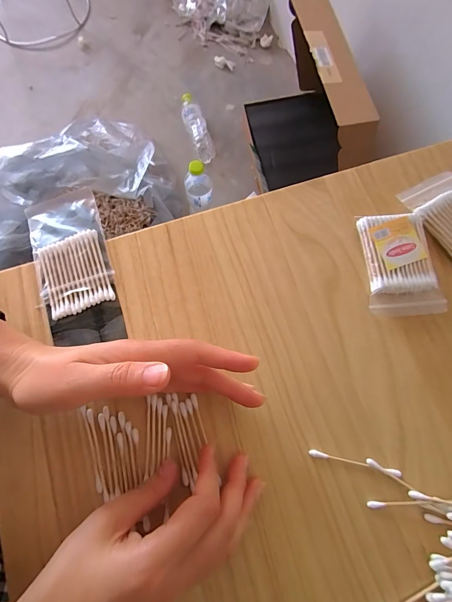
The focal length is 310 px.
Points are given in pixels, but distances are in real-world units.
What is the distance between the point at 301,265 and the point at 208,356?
0.137 m

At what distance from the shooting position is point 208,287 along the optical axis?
0.928 ft

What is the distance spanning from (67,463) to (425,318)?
31.9 cm

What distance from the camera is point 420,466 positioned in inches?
9.47

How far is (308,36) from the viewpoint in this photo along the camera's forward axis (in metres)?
0.620

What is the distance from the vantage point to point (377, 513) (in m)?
0.232

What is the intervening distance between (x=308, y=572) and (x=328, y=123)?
934mm

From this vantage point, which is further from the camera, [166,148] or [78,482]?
[166,148]

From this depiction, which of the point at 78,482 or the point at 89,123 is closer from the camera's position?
the point at 78,482

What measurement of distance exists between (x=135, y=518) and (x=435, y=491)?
0.724 feet

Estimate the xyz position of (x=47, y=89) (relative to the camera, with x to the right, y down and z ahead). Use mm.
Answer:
(-585, -691, 1034)

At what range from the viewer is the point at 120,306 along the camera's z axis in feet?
0.909

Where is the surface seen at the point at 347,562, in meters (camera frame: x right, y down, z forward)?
(0.090, 0.194, 0.226)

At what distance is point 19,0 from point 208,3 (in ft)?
2.253

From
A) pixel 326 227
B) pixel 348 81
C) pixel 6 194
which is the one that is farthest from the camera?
pixel 6 194

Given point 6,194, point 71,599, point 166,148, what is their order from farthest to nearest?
point 166,148 → point 6,194 → point 71,599

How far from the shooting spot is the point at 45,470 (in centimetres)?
24.0

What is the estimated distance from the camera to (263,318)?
27.6 cm

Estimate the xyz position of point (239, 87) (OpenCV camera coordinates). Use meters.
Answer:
(0.044, -0.701, 1.031)

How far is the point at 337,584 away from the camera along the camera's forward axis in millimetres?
223

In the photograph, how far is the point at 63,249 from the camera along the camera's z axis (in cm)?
28.7

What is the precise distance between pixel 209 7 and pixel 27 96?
2.166ft
